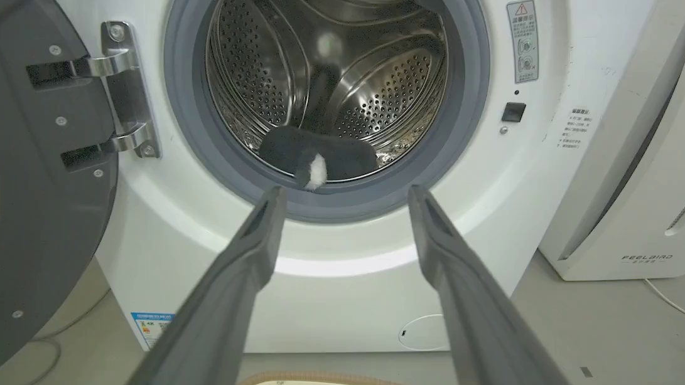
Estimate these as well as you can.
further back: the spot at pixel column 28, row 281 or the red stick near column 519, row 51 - Can't see any red stick
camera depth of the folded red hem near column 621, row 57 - No folded red hem in view
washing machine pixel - column 356, row 284
